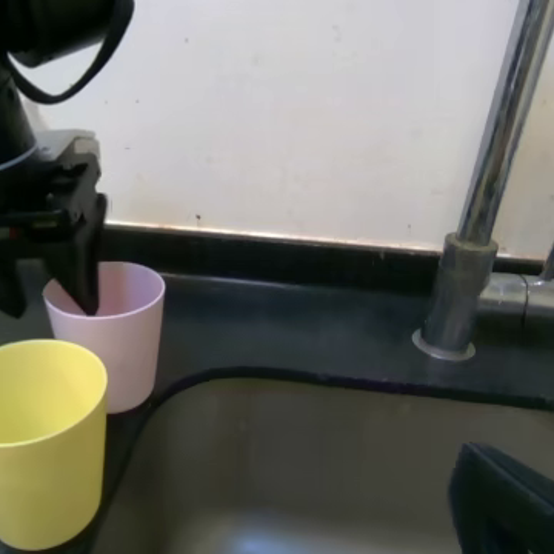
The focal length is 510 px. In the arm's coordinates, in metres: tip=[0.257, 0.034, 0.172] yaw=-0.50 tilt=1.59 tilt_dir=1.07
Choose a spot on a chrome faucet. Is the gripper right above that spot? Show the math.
Chrome faucet: pixel (467, 291)
Going straight down, the gripper lands: below the image
Offset right in the image ≈ 0.186 m
Offset up in the image ≈ 0.258 m
Image right, in the arm's axes = (cos(yaw), sin(yaw)) = (cos(-0.50), sin(-0.50)) = (0.878, -0.479)
Image up, in the arm's axes = (-sin(yaw), cos(yaw)) = (0.479, 0.878)
Move = offset right × image right + offset up × image up = 0.186 × (0.878, -0.479) + 0.258 × (0.479, 0.878) = (0.287, 0.137) m
Target = tip + move = (0.257, 0.034) + (0.287, 0.137) = (0.544, 0.171) m
Distance to move = √(0.287² + 0.137²) = 0.318 m
Lined up (within 0.02 m)? 0.318 ≥ 0.02, so no
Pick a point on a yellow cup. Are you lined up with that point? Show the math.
Yellow cup: pixel (22, 394)
Going straight down, the gripper lands: below the image
Offset right in the image ≈ -0.101 m
Offset up in the image ≈ 0.137 m
Image right, in the arm's axes = (cos(yaw), sin(yaw)) = (cos(-0.50), sin(-0.50)) = (0.878, -0.479)
Image up, in the arm's axes = (-sin(yaw), cos(yaw)) = (0.479, 0.878)
Move = offset right × image right + offset up × image up = -0.101 × (0.878, -0.479) + 0.137 × (0.479, 0.878) = (-0.023, 0.169) m
Target = tip + move = (0.257, 0.034) + (-0.023, 0.169) = (0.234, 0.203) m
Distance to move = √((-0.023)² + 0.169²) = 0.171 m
Lined up (within 0.02 m)? 0.171 ≥ 0.02, so no
